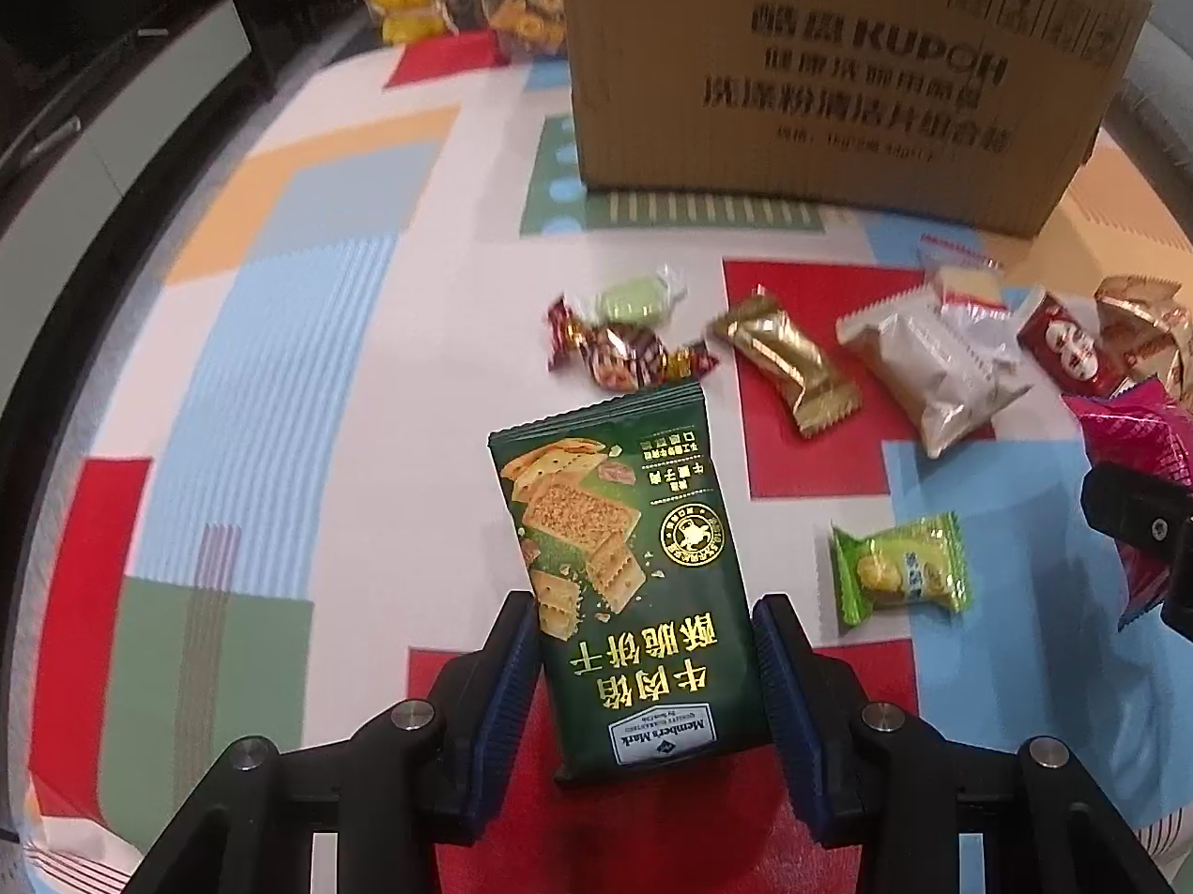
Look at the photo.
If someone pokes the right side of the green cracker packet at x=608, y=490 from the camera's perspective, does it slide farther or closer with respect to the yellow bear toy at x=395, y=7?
closer
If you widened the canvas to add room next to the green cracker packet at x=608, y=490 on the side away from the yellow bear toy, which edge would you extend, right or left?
right
